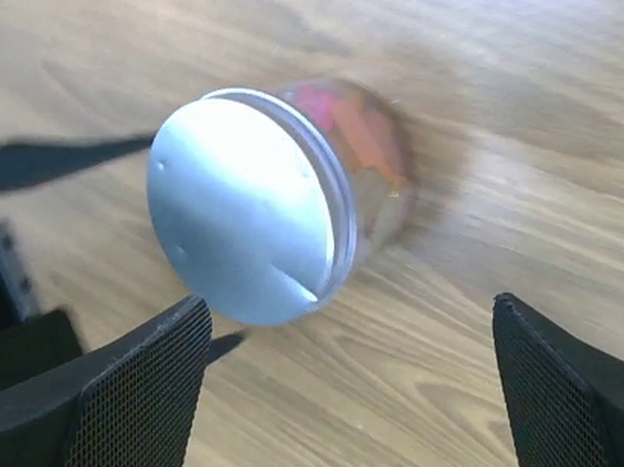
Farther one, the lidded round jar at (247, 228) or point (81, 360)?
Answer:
lidded round jar at (247, 228)
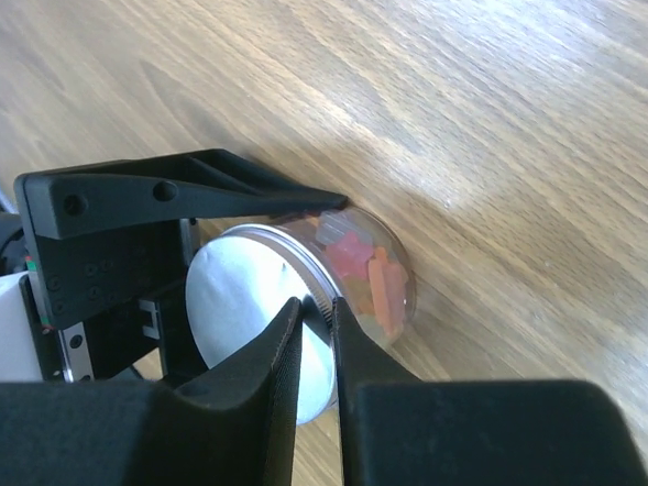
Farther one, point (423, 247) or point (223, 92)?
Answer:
point (223, 92)
